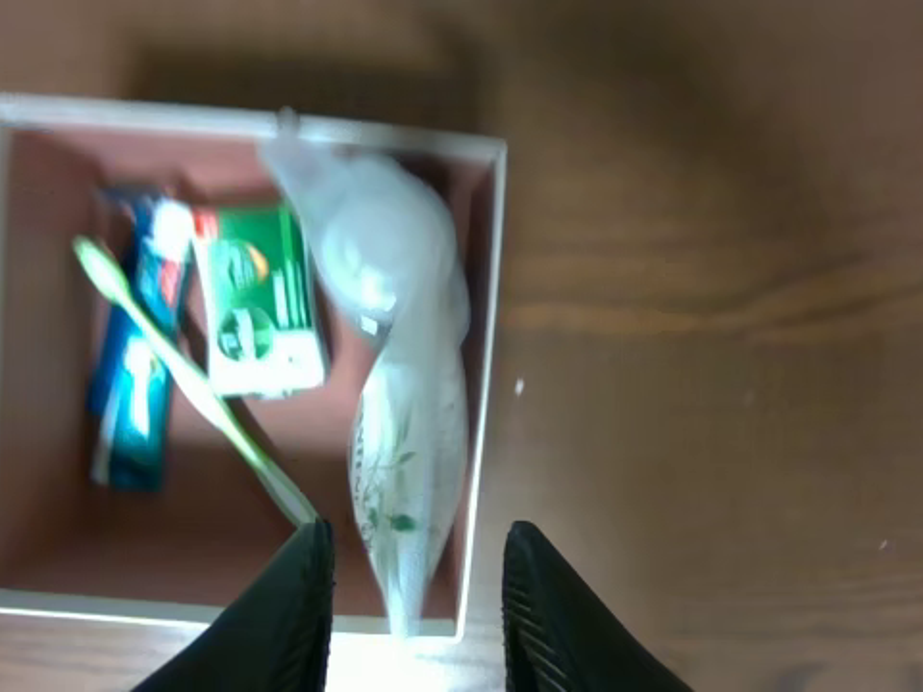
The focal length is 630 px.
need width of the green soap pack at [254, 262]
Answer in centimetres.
about 5.1 centimetres

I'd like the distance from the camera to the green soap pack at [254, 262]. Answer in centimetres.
about 29.0 centimetres

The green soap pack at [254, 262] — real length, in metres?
about 0.089 metres

